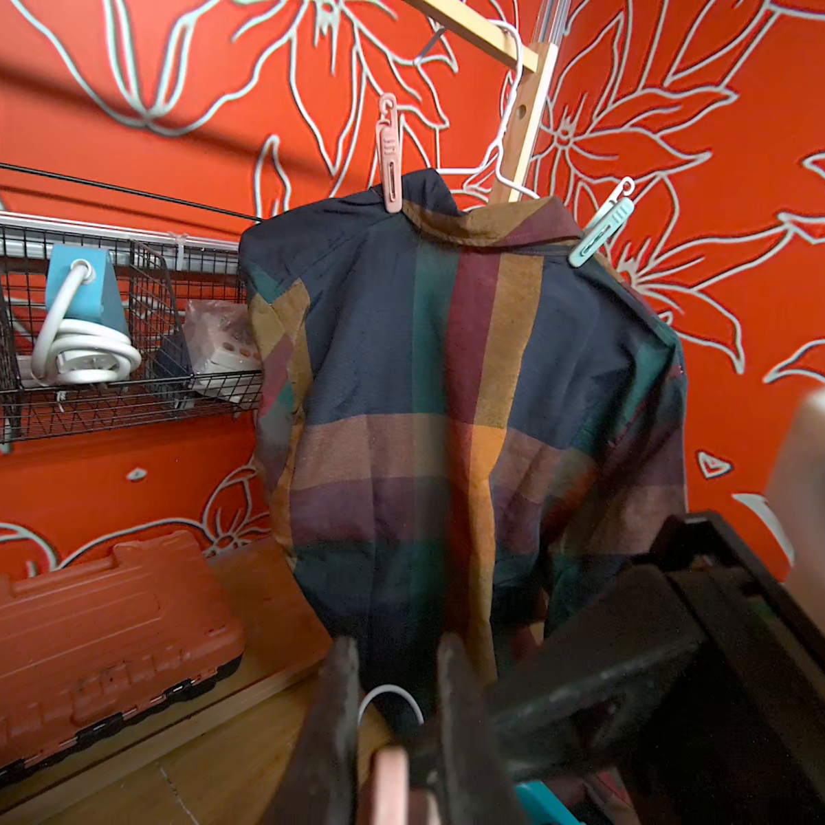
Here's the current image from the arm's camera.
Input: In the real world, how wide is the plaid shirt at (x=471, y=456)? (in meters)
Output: Just about 0.362 meters.
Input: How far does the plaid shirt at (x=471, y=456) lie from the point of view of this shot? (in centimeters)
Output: 36.3 centimeters from the camera.
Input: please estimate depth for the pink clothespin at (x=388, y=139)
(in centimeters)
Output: The camera is 32.7 centimeters from the pink clothespin at (x=388, y=139).
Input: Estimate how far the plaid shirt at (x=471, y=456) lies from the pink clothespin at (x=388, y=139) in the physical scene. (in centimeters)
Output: My estimate is 22.6 centimeters.
